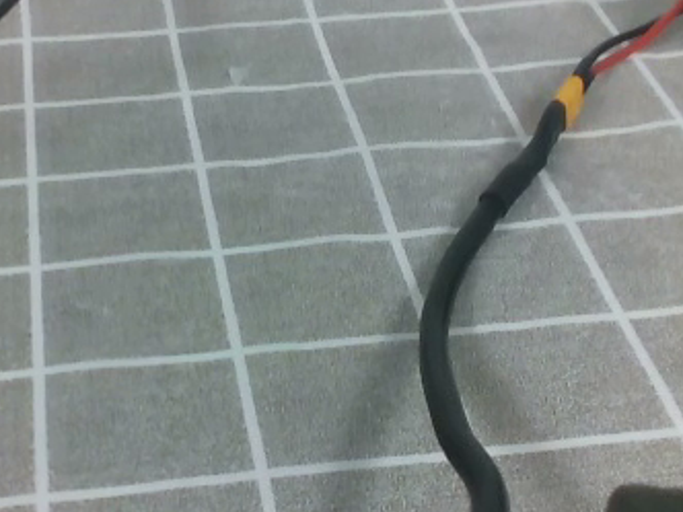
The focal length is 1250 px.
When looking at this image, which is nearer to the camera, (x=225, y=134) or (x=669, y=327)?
(x=669, y=327)

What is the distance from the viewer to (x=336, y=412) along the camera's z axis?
0.922 ft

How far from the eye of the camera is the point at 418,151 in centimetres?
35.6

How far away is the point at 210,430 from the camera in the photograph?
10.91 inches

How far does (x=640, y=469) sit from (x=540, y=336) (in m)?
0.043

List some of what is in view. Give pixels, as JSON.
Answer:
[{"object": "black cable", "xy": [453, 424]}]

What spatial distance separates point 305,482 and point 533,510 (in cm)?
4.8

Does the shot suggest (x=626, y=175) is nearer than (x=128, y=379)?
No

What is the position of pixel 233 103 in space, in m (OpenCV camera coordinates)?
(-0.032, -0.046, 0.375)

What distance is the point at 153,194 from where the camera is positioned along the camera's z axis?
342 millimetres

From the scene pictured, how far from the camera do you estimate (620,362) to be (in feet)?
0.963

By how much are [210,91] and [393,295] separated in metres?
0.105

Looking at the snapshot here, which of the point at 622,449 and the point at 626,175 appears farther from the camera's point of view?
the point at 626,175

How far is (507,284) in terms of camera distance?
0.314 m

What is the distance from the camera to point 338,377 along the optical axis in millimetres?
289

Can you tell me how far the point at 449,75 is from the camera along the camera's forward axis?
0.385 meters

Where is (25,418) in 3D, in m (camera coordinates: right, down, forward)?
(-0.072, 0.037, 0.281)

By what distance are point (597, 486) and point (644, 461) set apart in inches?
0.50
